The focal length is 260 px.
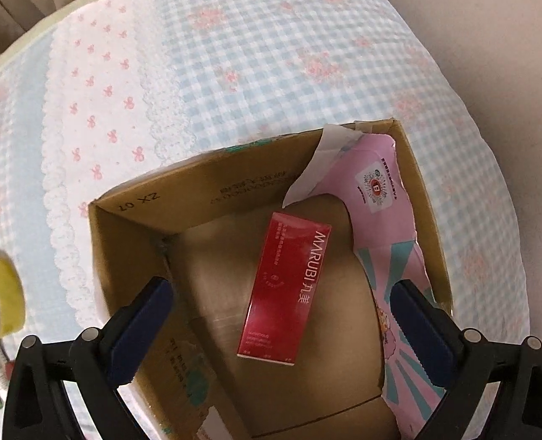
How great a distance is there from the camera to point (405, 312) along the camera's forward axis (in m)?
0.09

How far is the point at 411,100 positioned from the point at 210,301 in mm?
297

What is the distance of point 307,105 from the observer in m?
0.23

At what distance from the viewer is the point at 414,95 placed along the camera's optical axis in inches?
9.70

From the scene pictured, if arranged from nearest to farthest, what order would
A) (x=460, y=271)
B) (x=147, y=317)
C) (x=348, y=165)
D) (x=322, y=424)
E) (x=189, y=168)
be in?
(x=147, y=317), (x=189, y=168), (x=348, y=165), (x=322, y=424), (x=460, y=271)

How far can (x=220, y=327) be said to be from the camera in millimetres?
204

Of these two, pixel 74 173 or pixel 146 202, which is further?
pixel 74 173

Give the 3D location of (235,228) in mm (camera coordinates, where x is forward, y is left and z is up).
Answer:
(213, 30, -7)

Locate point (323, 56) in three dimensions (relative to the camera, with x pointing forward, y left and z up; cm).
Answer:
(24.1, -5.7, 18.1)

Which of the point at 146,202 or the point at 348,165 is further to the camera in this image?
the point at 348,165

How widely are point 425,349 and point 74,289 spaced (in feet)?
0.95

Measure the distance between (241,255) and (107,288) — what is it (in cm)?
11.7

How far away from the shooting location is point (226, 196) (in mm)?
168

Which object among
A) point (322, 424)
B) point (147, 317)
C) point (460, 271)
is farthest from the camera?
point (460, 271)

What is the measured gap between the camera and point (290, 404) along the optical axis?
0.646ft

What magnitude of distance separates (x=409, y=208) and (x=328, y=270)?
104 mm

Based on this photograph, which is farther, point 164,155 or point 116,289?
point 164,155

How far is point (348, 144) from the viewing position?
13.6cm

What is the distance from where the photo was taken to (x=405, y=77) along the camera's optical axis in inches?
9.80

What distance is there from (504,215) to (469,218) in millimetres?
79

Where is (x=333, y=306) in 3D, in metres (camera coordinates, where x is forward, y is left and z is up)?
(0.209, -0.053, -0.075)

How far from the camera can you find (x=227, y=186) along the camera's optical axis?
0.15m

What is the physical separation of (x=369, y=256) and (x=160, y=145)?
0.685 feet
